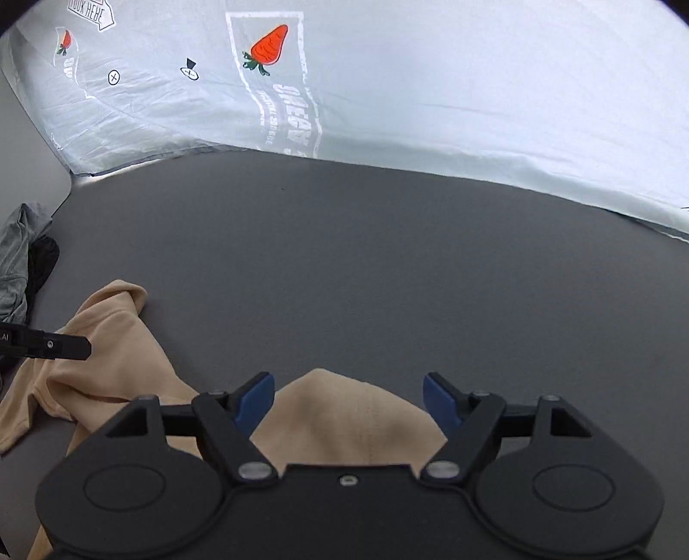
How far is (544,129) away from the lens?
8.76 inches

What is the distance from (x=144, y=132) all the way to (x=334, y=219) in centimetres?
44.9

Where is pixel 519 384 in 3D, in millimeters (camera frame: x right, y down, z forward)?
(118, 59, 198)

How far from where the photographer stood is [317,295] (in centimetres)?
25.8

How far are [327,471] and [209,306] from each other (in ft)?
0.789

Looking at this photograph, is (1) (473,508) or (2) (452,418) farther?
(2) (452,418)

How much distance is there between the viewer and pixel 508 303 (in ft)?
0.770

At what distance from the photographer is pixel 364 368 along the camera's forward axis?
219 millimetres

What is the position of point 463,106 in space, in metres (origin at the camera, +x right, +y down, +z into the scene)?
(0.100, -0.173, 0.237)

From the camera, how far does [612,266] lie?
241 millimetres

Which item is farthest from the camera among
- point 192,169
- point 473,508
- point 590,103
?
point 192,169

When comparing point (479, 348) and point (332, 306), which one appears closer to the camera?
point (479, 348)

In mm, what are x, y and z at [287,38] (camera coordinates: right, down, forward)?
(-59, -240, 219)

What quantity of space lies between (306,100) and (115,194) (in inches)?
15.22

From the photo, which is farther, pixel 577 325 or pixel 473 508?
pixel 577 325

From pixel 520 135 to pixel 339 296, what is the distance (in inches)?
8.91

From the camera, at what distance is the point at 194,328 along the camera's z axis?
25.2cm

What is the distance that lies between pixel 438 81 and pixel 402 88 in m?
0.035

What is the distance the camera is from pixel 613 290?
0.745 ft

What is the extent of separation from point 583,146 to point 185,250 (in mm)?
415

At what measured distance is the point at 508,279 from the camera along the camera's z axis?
24.7 centimetres

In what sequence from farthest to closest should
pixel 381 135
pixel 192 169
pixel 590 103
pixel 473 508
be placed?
pixel 192 169 → pixel 381 135 → pixel 590 103 → pixel 473 508

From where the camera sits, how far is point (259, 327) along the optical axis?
246 mm
